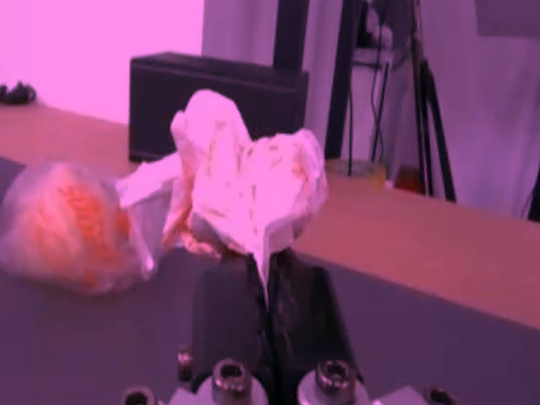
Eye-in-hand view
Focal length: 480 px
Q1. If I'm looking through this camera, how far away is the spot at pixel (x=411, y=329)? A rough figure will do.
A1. 34 centimetres

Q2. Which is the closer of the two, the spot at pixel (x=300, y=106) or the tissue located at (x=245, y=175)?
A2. the tissue located at (x=245, y=175)

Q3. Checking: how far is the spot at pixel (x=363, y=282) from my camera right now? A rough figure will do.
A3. 39 centimetres

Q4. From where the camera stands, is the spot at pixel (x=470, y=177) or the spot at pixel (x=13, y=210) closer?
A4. the spot at pixel (x=13, y=210)

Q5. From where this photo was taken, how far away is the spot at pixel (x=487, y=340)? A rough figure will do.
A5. 35 centimetres

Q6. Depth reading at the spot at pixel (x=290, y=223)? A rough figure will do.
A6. 13 centimetres

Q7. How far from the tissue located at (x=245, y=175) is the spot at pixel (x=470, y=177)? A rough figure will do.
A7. 292 centimetres

